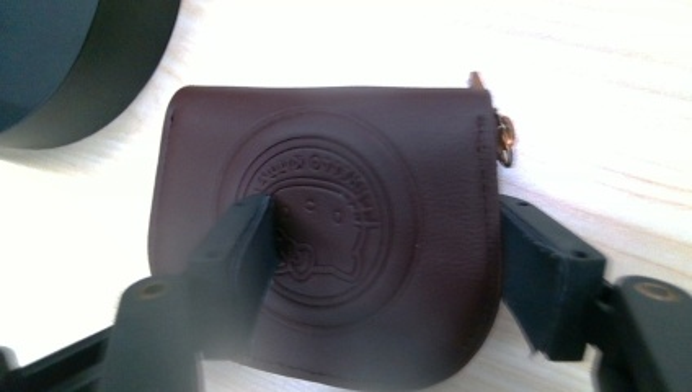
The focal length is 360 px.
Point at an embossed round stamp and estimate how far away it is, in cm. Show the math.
Position in the image: (315, 159)
Opposite edges: (279, 116), (372, 314)
Size in pixels = √((372 - 279)² + (314 - 116)²) = 219 px
True size ≈ 6.1 cm
Depth = focal length × true size / size in pixels = 360 × 6.1 / 219 = 10.0 cm
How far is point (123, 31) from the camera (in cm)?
11.9
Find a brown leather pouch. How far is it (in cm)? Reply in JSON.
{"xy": [368, 159], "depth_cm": 9.4}
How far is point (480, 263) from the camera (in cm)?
8.5
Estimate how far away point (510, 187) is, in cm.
11.4
